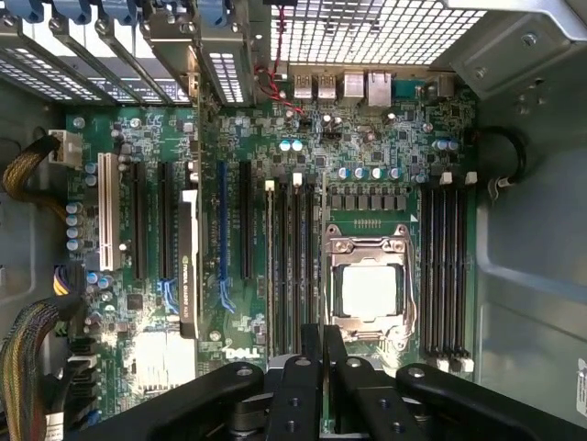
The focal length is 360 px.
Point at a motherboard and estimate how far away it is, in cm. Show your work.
Position in the image: (227, 229)
Endpoints: (82, 264), (474, 229)
Apparent size = √((474 − 82)² + (264 − 229)²) = 394 px
Real size ≈ 30.9 cm
Depth = focal length × real size ÷ apparent size = 360 × 30.9 ÷ 394 = 28.2 cm
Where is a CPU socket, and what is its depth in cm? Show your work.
Position in the image: (371, 305)
Endpoints: (368, 236), (373, 340)
Apparent size = √((373 − 368)² + (340 − 236)²) = 104 px
Real size ≈ 8.3 cm
Depth = focal length × real size ÷ apparent size = 360 × 8.3 ÷ 104 = 28.7 cm
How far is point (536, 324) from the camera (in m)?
0.23
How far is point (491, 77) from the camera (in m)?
0.22
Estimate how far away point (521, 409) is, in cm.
8.2
